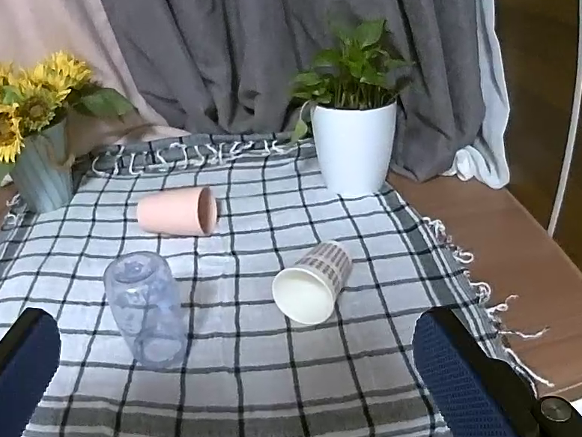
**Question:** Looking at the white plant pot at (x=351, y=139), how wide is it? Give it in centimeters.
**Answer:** About 12.1 cm, judging by the image.

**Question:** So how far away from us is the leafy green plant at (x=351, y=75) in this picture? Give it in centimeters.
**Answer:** Looks like 64.5 cm.

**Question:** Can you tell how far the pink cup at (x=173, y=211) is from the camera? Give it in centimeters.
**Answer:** Looks like 66.4 cm.

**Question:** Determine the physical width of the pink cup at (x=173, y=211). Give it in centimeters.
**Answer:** Somewhere near 6.7 cm.

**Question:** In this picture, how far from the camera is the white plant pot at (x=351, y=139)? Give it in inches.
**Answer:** About 26.9 in.

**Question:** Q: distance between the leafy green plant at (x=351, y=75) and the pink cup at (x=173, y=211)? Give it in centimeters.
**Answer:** Approximately 32.5 cm.

